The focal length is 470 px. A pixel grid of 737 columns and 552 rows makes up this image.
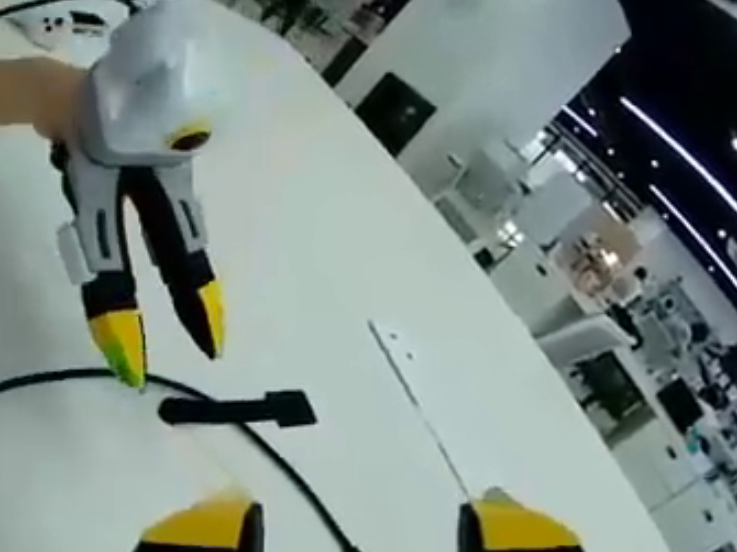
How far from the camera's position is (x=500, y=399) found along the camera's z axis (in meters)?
0.69

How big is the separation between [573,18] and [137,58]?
10.763ft

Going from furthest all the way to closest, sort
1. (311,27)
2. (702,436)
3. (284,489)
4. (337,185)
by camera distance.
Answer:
1. (311,27)
2. (702,436)
3. (337,185)
4. (284,489)

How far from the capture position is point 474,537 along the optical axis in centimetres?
9.2

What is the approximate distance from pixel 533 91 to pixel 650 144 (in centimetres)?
297.0

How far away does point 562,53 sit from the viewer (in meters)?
2.78

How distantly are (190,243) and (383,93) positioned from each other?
2844mm

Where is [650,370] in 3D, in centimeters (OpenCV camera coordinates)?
(178.1, 59.8, 249.2)

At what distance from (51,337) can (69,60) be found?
50.4cm

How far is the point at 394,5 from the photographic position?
10.684 ft

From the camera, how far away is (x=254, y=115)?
0.86 meters

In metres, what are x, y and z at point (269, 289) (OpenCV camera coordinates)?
(-0.107, 0.015, 0.494)

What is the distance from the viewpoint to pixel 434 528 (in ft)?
1.28

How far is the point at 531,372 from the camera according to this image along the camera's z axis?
2.931 feet

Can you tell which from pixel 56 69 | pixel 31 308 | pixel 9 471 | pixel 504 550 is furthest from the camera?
pixel 31 308

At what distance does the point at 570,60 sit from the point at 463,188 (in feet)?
4.47

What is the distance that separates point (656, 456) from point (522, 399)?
5.606 feet

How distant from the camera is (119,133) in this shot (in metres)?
0.20

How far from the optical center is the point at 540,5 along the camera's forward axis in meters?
2.44

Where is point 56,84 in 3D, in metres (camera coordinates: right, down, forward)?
(-0.196, -0.121, 0.224)

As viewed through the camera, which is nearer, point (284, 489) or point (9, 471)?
point (9, 471)

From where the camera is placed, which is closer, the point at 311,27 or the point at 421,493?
the point at 421,493

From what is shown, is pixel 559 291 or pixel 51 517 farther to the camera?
pixel 559 291
